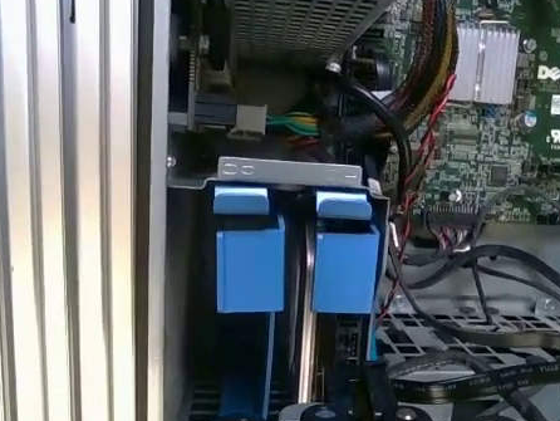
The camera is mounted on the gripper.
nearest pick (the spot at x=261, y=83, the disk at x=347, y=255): disk at x=347, y=255
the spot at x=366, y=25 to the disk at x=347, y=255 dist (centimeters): 8.7
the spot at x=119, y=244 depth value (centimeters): 30.7
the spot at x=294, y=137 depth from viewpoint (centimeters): 23.1
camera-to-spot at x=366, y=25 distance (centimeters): 18.3
